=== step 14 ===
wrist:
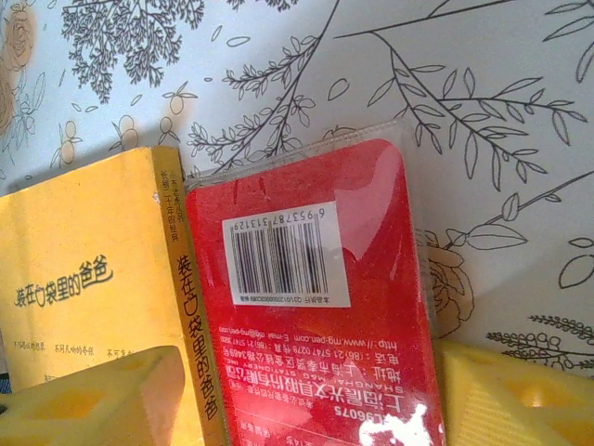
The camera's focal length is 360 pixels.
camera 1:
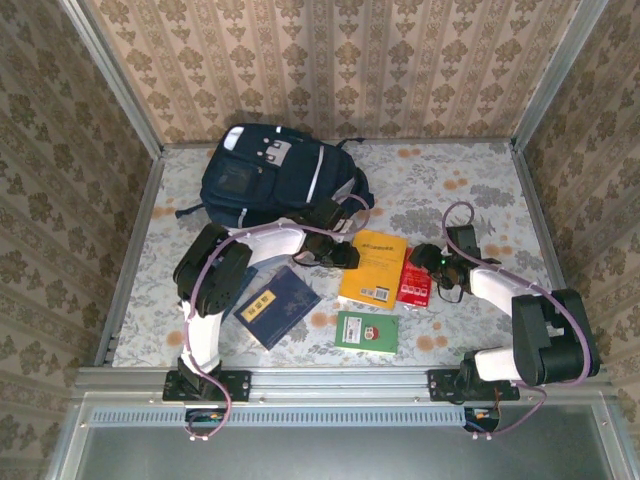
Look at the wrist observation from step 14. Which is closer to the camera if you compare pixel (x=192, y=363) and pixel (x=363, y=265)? pixel (x=363, y=265)
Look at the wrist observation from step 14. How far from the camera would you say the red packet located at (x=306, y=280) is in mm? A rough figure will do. 94 mm
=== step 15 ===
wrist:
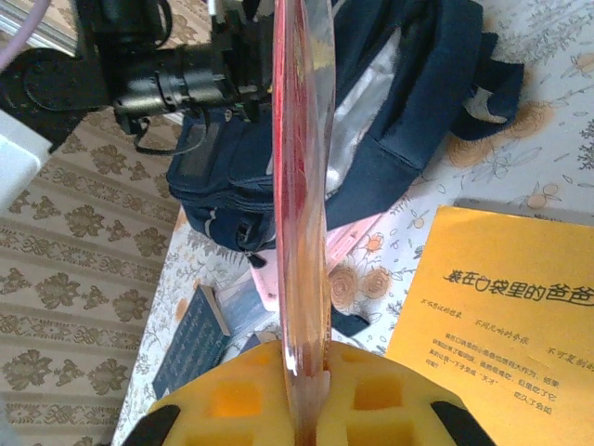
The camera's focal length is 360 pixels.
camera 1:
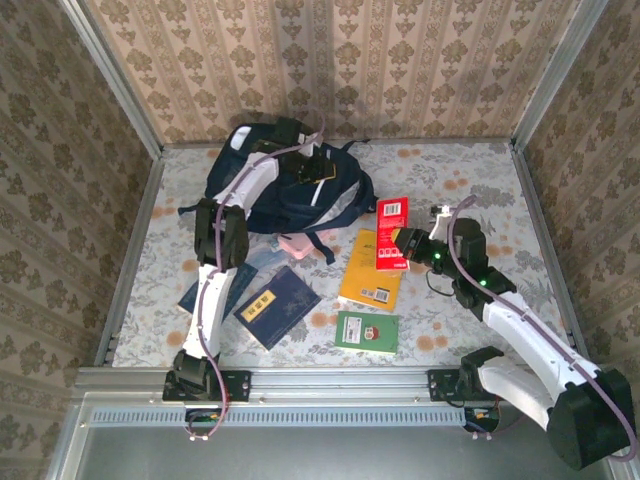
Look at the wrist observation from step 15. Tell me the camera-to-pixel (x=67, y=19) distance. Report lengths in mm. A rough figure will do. 675 mm
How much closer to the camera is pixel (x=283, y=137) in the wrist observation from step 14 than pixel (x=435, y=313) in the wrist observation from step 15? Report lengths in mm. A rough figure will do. 145 mm
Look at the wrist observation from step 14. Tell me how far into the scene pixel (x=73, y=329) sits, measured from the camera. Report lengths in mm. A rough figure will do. 155 mm
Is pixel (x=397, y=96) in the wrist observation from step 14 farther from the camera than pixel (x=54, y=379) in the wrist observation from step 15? no
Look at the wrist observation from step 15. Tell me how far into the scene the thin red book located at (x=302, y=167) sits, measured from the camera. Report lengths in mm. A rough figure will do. 73 mm
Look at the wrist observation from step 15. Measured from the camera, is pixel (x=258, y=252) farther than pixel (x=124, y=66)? yes
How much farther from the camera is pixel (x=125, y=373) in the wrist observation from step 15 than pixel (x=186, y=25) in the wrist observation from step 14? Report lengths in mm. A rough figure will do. 615 mm
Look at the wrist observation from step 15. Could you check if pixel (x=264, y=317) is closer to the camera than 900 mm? yes
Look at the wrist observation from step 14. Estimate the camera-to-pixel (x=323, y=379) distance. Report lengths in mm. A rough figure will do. 94 mm
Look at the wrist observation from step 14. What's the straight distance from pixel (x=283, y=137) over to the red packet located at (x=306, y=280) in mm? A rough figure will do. 43 mm
